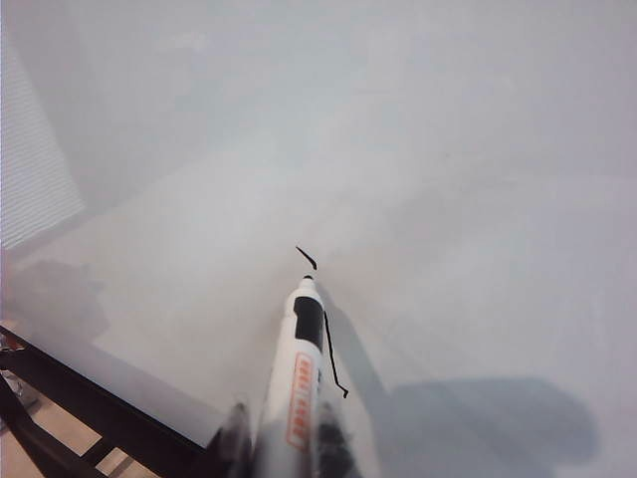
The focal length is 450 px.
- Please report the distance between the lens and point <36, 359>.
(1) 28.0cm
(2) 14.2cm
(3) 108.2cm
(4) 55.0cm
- (4) 55.0cm
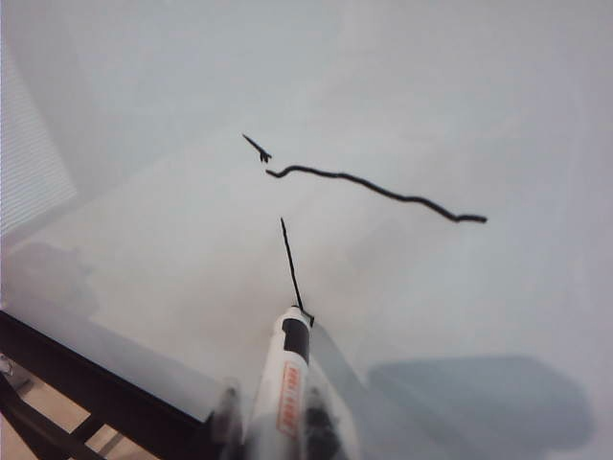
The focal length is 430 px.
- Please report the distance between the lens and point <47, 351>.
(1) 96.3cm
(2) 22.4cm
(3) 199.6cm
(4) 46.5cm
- (4) 46.5cm
